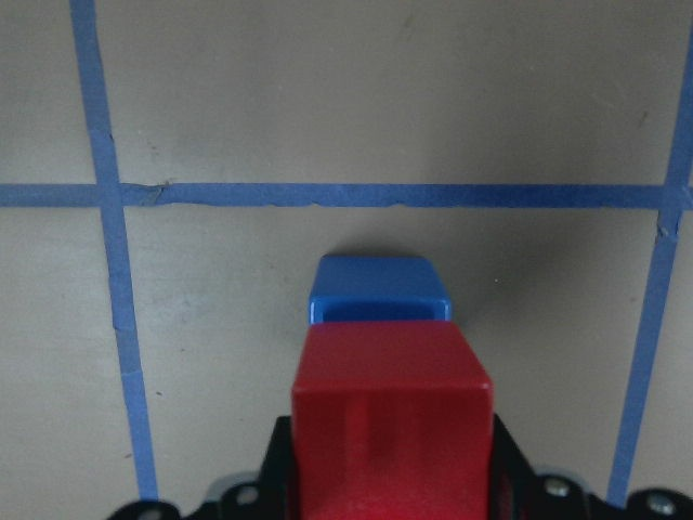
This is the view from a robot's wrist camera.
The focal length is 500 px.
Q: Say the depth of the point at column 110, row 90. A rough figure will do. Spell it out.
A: Two hundred two millimetres
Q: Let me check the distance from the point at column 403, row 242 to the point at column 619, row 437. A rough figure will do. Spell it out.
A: One hundred forty-seven millimetres
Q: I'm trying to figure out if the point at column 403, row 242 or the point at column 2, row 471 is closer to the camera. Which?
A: The point at column 403, row 242
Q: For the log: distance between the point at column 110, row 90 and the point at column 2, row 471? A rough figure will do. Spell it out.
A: Two hundred three millimetres
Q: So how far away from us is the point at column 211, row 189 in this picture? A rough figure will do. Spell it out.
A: Two hundred thirteen millimetres
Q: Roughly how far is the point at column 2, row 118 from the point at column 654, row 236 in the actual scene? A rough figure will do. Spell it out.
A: Two hundred seventy-nine millimetres
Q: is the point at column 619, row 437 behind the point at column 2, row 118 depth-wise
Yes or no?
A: Yes
